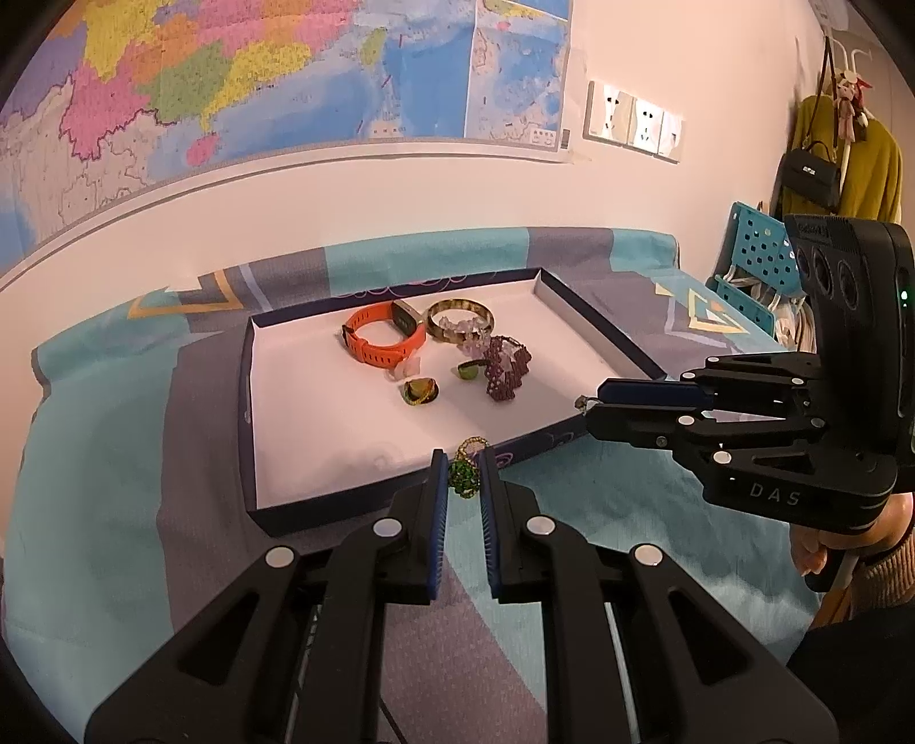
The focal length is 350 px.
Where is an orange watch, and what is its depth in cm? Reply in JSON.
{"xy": [408, 321], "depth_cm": 28.8}
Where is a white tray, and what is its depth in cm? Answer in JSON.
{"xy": [331, 424], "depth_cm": 22.3}
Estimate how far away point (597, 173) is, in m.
0.43
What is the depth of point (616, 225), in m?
0.51
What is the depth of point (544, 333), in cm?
32.3
